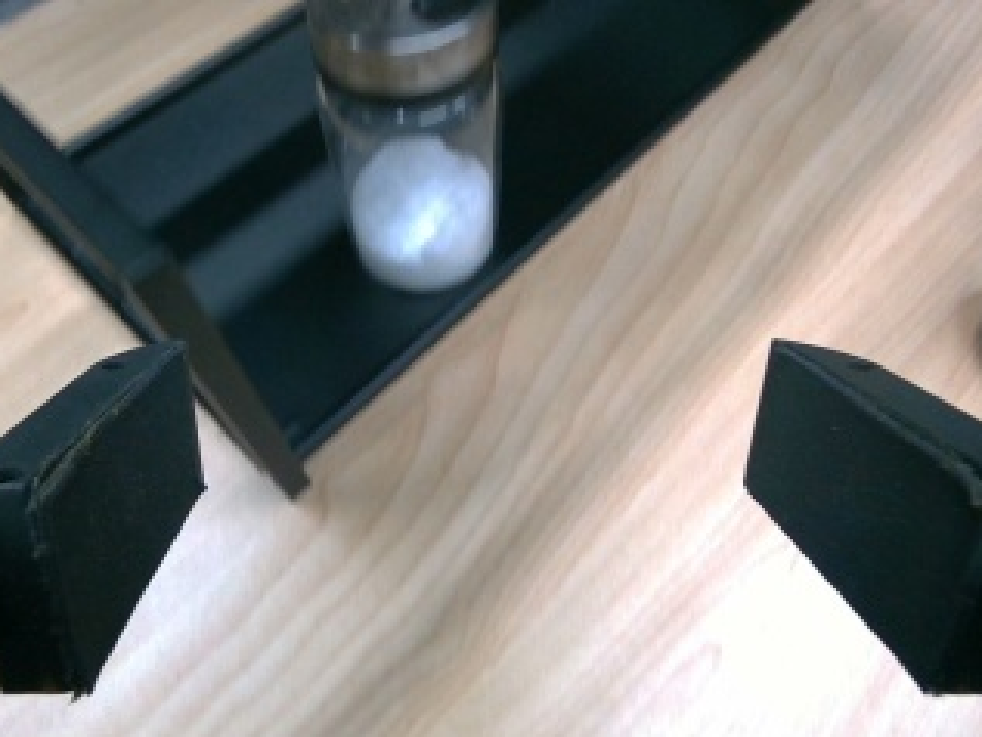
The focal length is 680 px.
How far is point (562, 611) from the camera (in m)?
0.221
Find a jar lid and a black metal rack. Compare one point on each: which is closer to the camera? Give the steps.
Jar lid: pixel (394, 47), depth ~ 20.0 cm
Black metal rack: pixel (187, 202), depth ~ 31.0 cm
Compare the depths: 20.0 < 31.0
Answer: jar lid
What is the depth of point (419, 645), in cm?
21.6
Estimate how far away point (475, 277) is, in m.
0.282
